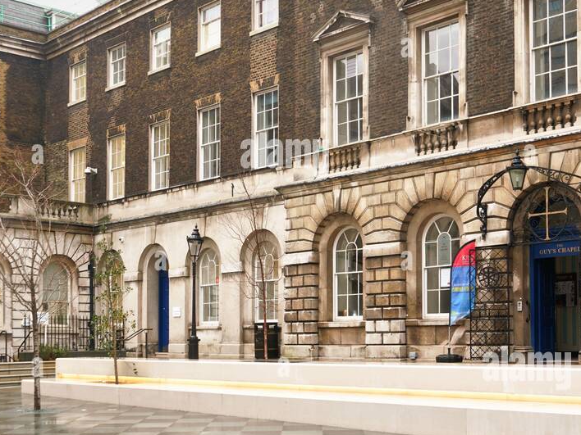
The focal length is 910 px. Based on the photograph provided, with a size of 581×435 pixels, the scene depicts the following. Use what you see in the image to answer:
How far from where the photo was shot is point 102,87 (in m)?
34.4

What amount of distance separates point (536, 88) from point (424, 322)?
591cm

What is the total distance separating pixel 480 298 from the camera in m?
19.7

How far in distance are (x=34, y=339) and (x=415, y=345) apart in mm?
14029

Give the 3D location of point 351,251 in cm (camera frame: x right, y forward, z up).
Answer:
(158, 2362, -87)

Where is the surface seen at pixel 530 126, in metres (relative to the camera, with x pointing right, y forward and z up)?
(4.99, 18.96, 1.90)

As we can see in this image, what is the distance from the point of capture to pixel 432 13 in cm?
2137

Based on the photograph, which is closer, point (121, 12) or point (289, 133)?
point (289, 133)

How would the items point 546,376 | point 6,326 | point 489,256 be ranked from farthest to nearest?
point 6,326
point 489,256
point 546,376

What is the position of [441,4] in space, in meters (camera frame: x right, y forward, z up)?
(3.50, 21.10, 4.96)

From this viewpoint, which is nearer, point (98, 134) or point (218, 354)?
point (218, 354)

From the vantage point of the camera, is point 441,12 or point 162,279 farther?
point 162,279

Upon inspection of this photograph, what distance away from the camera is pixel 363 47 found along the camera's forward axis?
23126 millimetres

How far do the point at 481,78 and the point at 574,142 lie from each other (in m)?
2.97

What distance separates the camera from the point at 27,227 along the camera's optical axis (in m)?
32.2

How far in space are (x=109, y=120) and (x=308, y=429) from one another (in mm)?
22288

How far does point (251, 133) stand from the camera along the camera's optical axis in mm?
27530

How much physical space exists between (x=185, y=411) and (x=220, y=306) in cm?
1102

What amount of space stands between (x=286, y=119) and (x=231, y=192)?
127 inches

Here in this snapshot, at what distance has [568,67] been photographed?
18.6m

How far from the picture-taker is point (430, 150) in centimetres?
2102

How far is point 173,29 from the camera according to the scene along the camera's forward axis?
31098 mm

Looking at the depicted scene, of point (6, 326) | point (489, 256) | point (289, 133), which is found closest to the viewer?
point (489, 256)
